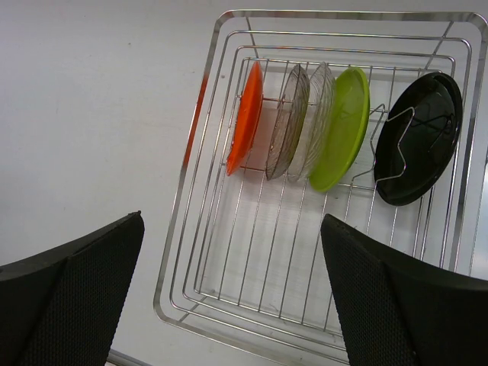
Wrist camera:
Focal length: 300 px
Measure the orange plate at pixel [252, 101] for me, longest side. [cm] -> Estimated 12.4 centimetres.
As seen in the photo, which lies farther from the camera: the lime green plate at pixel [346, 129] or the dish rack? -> Looks like the dish rack.
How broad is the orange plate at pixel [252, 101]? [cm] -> Looks like 2.4 centimetres.
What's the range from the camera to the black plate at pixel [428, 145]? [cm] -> Around 30.6 centimetres.
